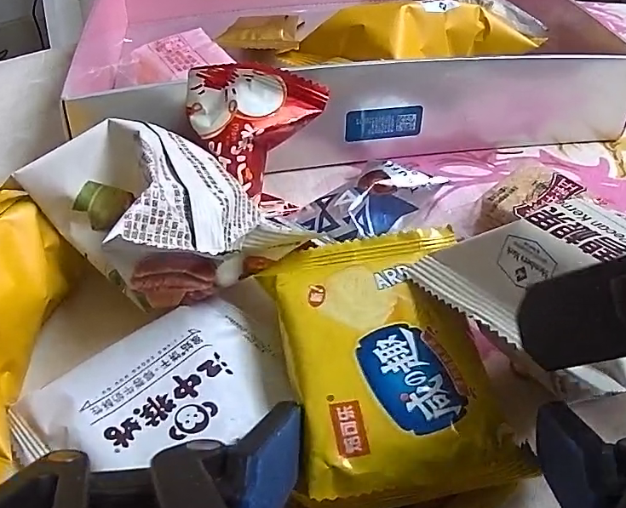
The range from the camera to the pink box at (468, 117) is 0.251 m.
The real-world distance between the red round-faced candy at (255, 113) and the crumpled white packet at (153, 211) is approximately 0.067 m.
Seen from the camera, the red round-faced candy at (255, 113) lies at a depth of 0.212 m.
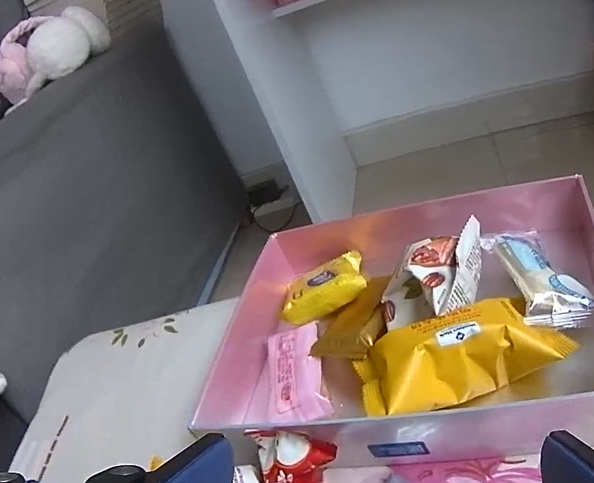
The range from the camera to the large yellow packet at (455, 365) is 0.272 m.
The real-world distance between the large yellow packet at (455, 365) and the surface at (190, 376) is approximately 0.225 m.
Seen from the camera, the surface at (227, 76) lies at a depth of 1.158 m.
